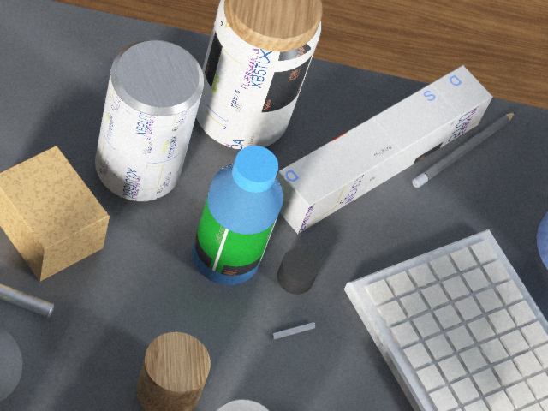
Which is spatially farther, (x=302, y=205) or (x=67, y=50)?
(x=67, y=50)

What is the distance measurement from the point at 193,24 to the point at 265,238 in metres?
1.372

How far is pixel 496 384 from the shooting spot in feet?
3.676

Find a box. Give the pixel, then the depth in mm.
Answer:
(50, 213), 1088 mm

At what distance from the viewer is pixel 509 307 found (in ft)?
3.799

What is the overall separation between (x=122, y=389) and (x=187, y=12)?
142.8cm

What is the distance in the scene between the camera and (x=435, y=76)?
2469 mm

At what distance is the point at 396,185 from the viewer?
121.8 centimetres

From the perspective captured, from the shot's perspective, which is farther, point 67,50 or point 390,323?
point 67,50

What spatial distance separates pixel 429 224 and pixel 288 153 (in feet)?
0.407

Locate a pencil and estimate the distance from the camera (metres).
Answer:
(461,150), 1.240 metres

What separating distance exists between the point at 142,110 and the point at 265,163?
3.69 inches

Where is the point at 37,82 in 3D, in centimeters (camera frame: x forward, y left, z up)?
(120.3, 18.5, 9.6)

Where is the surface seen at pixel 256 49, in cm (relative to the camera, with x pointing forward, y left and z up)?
(110.1, 1.3, 11.2)

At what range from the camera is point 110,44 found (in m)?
1.236

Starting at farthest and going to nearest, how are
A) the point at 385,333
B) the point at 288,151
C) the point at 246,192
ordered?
the point at 288,151 → the point at 385,333 → the point at 246,192

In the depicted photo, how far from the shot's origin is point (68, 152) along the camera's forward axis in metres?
1.174

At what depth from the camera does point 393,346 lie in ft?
3.688

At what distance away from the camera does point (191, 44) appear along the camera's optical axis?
1252mm
